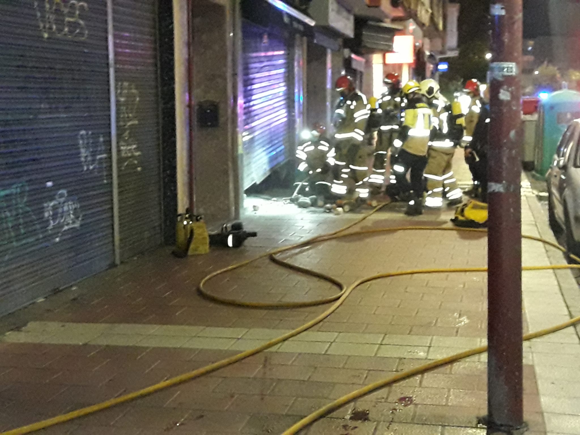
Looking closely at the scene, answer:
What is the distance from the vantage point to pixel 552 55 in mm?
65625

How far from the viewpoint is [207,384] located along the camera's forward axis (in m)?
4.85

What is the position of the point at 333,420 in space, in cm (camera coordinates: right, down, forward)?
(24, 112, 427)

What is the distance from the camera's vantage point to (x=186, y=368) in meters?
5.15

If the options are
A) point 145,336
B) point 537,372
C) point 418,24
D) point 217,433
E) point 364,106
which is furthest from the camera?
point 418,24

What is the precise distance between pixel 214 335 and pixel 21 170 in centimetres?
218

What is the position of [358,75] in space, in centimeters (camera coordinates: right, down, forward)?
(201, -416, 2272)

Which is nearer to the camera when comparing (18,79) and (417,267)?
(18,79)

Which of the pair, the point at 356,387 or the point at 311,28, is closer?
the point at 356,387

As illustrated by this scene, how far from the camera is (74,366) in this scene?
5207mm

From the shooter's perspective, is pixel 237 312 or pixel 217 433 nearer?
pixel 217 433

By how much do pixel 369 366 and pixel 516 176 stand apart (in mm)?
1804

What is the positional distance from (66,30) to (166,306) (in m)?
2.71

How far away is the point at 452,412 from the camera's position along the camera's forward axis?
434cm

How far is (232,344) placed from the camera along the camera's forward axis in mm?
5613

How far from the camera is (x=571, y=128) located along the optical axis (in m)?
10.0

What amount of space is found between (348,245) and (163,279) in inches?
98.3

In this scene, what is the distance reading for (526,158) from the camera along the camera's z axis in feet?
60.9

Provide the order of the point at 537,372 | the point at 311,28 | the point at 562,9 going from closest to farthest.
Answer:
the point at 537,372, the point at 311,28, the point at 562,9

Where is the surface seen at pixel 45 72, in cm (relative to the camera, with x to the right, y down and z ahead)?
(-213, -127, 675)

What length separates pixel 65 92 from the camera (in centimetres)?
710

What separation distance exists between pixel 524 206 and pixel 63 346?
8.68 m

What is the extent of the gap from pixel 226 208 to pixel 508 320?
7033 millimetres
